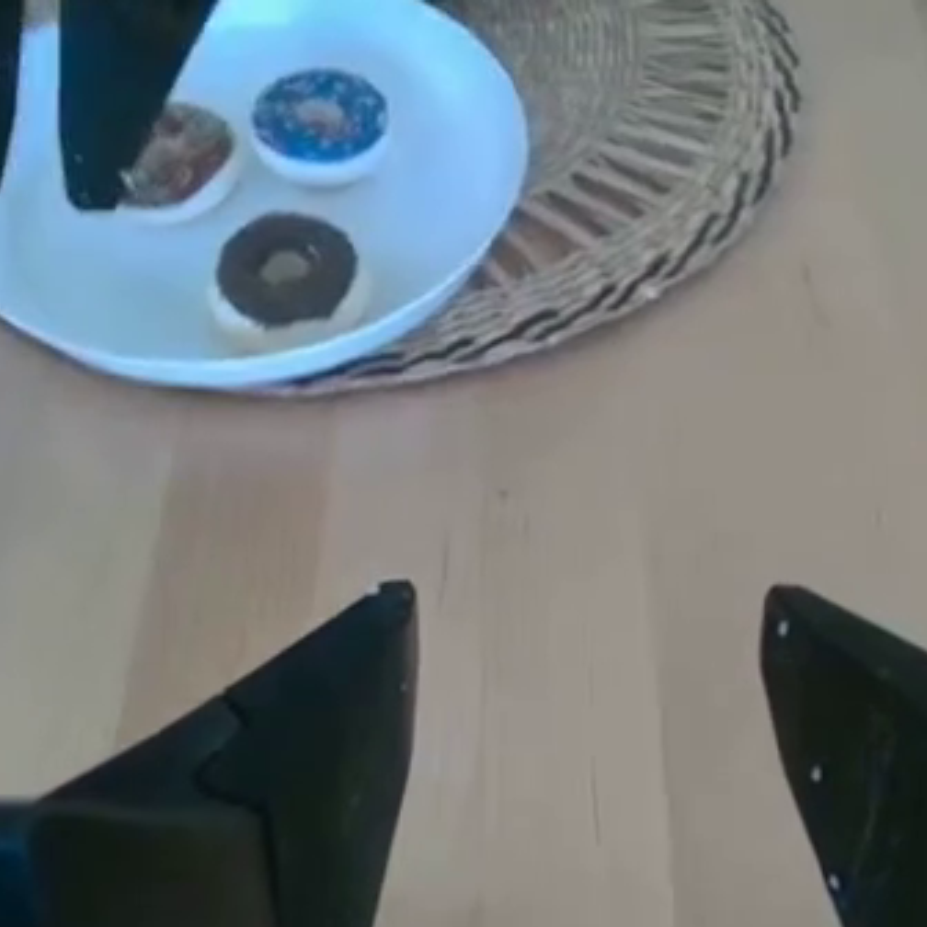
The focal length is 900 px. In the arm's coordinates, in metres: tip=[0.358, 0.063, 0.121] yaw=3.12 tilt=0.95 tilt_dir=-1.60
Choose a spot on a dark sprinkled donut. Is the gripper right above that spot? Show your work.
Dark sprinkled donut: at (191, 147)
Where the gripper would land: (544, 872)
Gap right in the image ≈ -0.121 m
Gap up in the image ≈ 0.223 m
Image right, in the arm's axes = (cos(yaw), sin(yaw)) = (cos(3.12), sin(3.12)) = (-1.000, 0.022)
Image up, in the arm's axes = (-sin(yaw), cos(yaw)) = (-0.022, -1.000)
Move = gap right · image right + gap up · image up = -0.121 · (-1.000, 0.022) + 0.223 · (-0.022, -1.000) = (0.116, -0.226) m
Target = tip + move = (0.358, 0.063) + (0.116, -0.226) = (0.474, -0.163) m
Length of the move = √(0.116² + (-0.226)²) = 0.254 m
Lined up (within 0.02 m)? 0.254 ≥ 0.02, so no
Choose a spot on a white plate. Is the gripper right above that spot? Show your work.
White plate: at (92, 277)
Where the gripper would land: (544, 872)
Gap right in the image ≈ -0.147 m
Gap up in the image ≈ 0.175 m
Image right, in the arm's axes = (cos(yaw), sin(yaw)) = (cos(3.12), sin(3.12)) = (-1.000, 0.022)
Image up, in the arm's axes = (-sin(yaw), cos(yaw)) = (-0.022, -1.000)
Move = gap right · image right + gap up · image up = -0.147 · (-1.000, 0.022) + 0.175 · (-0.022, -1.000) = (0.143, -0.178) m
Target = tip + move = (0.358, 0.063) + (0.143, -0.178) = (0.501, -0.115) m
Length of the move = √(0.143² + (-0.178)²) = 0.228 m
Lined up (within 0.02 m)? 0.228 ≥ 0.02, so no
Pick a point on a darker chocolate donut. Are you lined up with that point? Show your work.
Darker chocolate donut: at (288, 263)
Where the gripper would land: (544, 872)
Gap right in the image ≈ -0.080 m
Gap up in the image ≈ 0.168 m
Image right, in the arm's axes = (cos(yaw), sin(yaw)) = (cos(3.12), sin(3.12)) = (-1.000, 0.022)
Image up, in the arm's axes = (-sin(yaw), cos(yaw)) = (-0.022, -1.000)
Move = gap right · image right + gap up · image up = -0.080 · (-1.000, 0.022) + 0.168 · (-0.022, -1.000) = (0.076, -0.170) m
Target = tip + move = (0.358, 0.063) + (0.076, -0.170) = (0.434, -0.107) m
Length of the move = √(0.076² + (-0.170)²) = 0.186 m
Lined up (within 0.02 m)? 0.186 ≥ 0.02, so no
